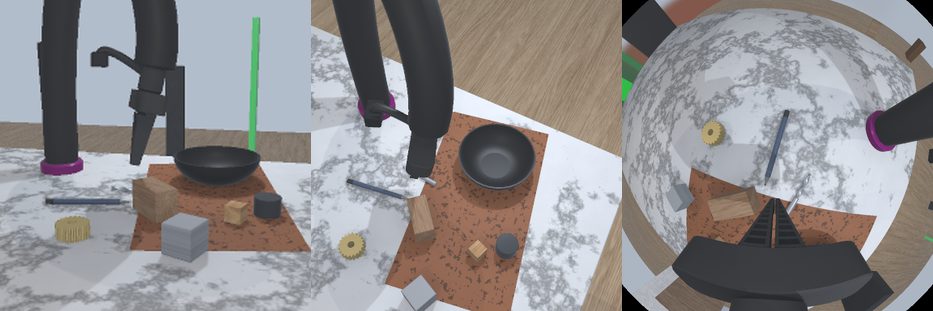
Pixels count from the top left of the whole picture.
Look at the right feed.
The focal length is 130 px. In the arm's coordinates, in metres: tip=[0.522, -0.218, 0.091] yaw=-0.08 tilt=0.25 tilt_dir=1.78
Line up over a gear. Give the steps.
Gear: at (716, 134)
Going straight down, the gripper lands at: (778, 193)
Error right in the image ≈ -0.116 m
Error up in the image ≈ 0.106 m
Image right, in the arm's axes = (cos(yaw), sin(yaw)) = (cos(-0.08), sin(-0.08)) = (0.997, -0.080)
Image up, in the arm's axes = (-sin(yaw), cos(yaw)) = (0.080, 0.997)
Move = error right × image right + error up × image up = -0.116 × (0.997, -0.080) + 0.106 × (0.080, 0.997) = (-0.107, 0.115) m
New position = tip + move = (0.522, -0.218) + (-0.107, 0.115) = (0.415, -0.103) m
Length of the move = √((-0.107)² + 0.115²) = 0.157 m
Lined up before the move (within 0.02 m)? 0.157 ≥ 0.02, so no
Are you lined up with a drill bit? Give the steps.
Drill bit: at (797, 195)
Going straight down, the gripper lands at: (778, 193)
Error right in the image ≈ 0.034 m
Error up in the image ≈ -0.001 m
Image right, in the arm's axes = (cos(yaw), sin(yaw)) = (cos(-0.08), sin(-0.08)) = (0.997, -0.080)
Image up, in the arm's axes = (-sin(yaw), cos(yaw)) = (0.080, 0.997)
Move = error right × image right + error up × image up = 0.034 × (0.997, -0.080) + (-0.001) × (0.080, 0.997) = (0.034, -0.004) m
New position = tip + move = (0.522, -0.218) + (0.034, -0.004) = (0.556, -0.222) m
Length of the move = √(0.034² + (-0.004)²) = 0.034 m
Lined up (within 0.02 m)? 0.034 ≥ 0.02, so no
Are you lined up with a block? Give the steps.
Block: at (735, 204)
Going straight down, the gripper lands at: (778, 193)
Error right in the image ≈ -0.062 m
Error up in the image ≈ -0.011 m
Image right, in the arm's axes = (cos(yaw), sin(yaw)) = (cos(-0.08), sin(-0.08)) = (0.997, -0.080)
Image up, in the arm's axes = (-sin(yaw), cos(yaw)) = (0.080, 0.997)
Move = error right × image right + error up × image up = -0.062 × (0.997, -0.080) + (-0.011) × (0.080, 0.997) = (-0.063, -0.006) m
New position = tip + move = (0.522, -0.218) + (-0.063, -0.006) = (0.459, -0.224) m
Length of the move = √((-0.063)² + (-0.006)²) = 0.063 m
Lined up (within 0.02 m)? 0.063 ≥ 0.02, so no
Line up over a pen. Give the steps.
Pen: at (776, 146)
Going straight down, the gripper lands at: (778, 193)
Error right in the image ≈ -0.003 m
Error up in the image ≈ 0.084 m
Image right, in the arm's axes = (cos(yaw), sin(yaw)) = (cos(-0.08), sin(-0.08)) = (0.997, -0.080)
Image up, in the arm's axes = (-sin(yaw), cos(yaw)) = (0.080, 0.997)
Move = error right × image right + error up × image up = -0.003 × (0.997, -0.080) + 0.084 × (0.080, 0.997) = (0.004, 0.084) m
New position = tip + move = (0.522, -0.218) + (0.004, 0.084) = (0.526, -0.134) m
Length of the move = √(0.004² + 0.084²) = 0.084 m
Lined up before the move (within 0.02 m)? 0.084 ≥ 0.02, so no
